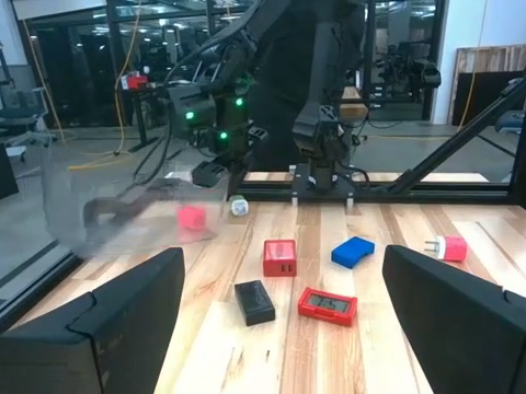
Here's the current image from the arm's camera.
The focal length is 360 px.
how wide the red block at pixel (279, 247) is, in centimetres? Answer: approx. 4.4 centimetres
